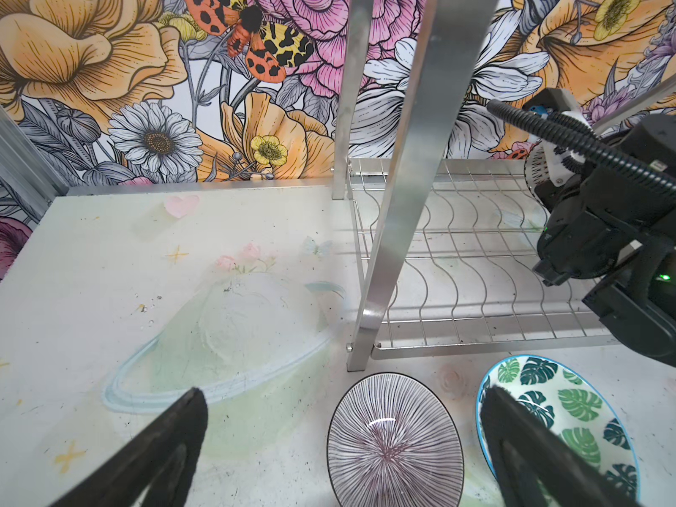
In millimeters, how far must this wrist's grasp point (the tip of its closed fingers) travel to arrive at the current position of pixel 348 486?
212

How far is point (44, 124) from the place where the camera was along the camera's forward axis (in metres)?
0.416

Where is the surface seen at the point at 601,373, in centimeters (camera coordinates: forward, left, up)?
(34.2, -32.1, -13.6)

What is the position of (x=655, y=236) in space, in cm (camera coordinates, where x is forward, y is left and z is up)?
(19.4, -22.4, 1.1)

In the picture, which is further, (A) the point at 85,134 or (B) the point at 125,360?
(A) the point at 85,134

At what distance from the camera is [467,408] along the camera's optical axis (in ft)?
1.044

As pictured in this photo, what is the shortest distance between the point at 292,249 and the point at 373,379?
0.213 meters

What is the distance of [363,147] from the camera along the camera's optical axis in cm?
50.2

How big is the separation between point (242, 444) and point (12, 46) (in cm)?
50.6

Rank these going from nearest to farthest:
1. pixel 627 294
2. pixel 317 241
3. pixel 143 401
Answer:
pixel 627 294 → pixel 143 401 → pixel 317 241

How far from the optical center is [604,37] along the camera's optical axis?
405mm

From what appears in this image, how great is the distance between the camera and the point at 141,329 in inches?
13.59

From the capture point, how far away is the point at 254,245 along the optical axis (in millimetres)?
423

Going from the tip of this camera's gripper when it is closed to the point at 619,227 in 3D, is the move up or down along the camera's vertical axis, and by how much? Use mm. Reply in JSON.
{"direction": "up", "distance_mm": 67}

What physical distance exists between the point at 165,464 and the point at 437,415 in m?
0.256

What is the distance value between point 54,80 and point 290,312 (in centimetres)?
41.8

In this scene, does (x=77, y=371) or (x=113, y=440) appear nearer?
(x=113, y=440)

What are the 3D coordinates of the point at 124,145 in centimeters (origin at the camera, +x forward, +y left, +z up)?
(45.5, 33.6, 16.0)

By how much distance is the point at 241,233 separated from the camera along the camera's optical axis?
434mm

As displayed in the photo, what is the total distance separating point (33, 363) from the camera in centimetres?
31.8

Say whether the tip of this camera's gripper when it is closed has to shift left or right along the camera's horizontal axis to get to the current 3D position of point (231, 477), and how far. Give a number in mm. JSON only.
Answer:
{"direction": "left", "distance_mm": 100}

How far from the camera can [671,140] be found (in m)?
0.177

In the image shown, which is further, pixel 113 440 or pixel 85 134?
pixel 85 134

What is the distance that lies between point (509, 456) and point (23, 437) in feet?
1.354

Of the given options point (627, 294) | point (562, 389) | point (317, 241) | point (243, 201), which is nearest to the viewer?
point (627, 294)

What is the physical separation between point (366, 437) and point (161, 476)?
0.253 metres

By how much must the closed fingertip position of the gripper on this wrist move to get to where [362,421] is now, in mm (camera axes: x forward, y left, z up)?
(194, -23, -109)
